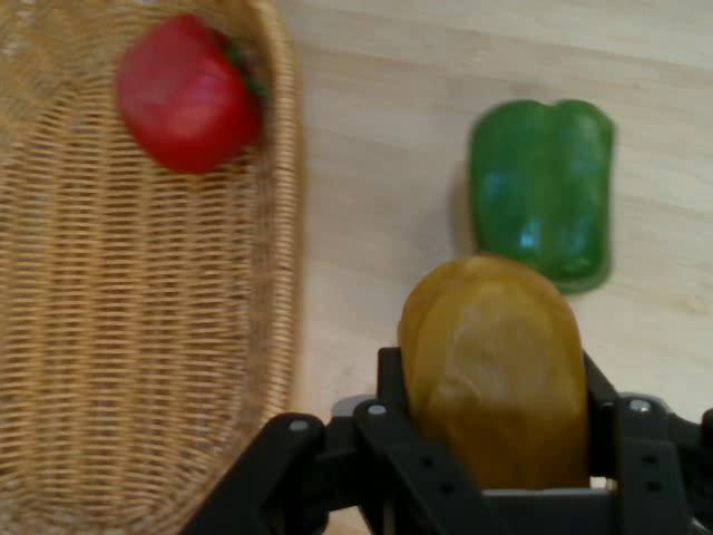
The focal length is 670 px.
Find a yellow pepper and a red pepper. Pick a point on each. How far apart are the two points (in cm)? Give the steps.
Yellow pepper: pixel (495, 373), depth ~ 14.9 cm
Red pepper: pixel (185, 95), depth ~ 31.8 cm
Difference across the image ~ 15.2 cm
Depth difference = 31.8 - 14.9 = 16.9 cm
Total distance = sqrt(difference across the image**2 + depth difference**2) = sqrt(15.2**2 + 16.9**2) = 22.7 cm
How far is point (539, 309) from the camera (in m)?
0.155
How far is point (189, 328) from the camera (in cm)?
35.9
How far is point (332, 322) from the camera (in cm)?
34.7
